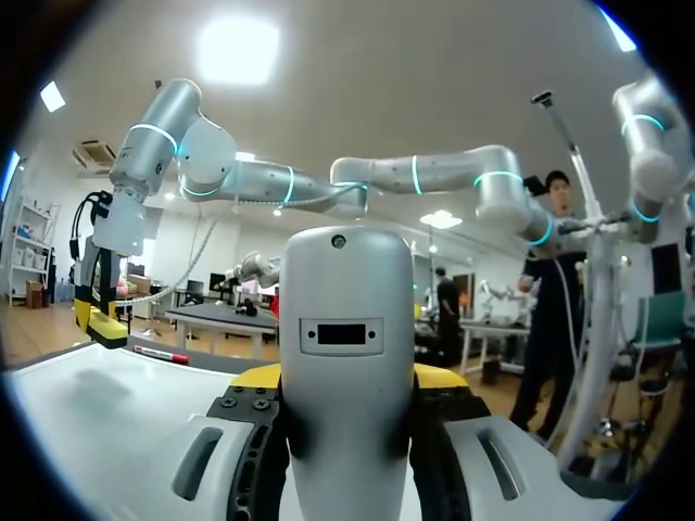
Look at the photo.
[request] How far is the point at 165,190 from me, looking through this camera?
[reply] roughly 10.3 ft
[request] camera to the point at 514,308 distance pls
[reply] roughly 9.8 ft
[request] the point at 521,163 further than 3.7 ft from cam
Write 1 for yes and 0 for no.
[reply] 1
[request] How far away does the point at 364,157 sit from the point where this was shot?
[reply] roughly 8.5 ft
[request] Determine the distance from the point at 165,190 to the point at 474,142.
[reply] roughly 16.6 ft
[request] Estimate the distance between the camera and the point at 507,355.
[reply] roughly 8.9 ft
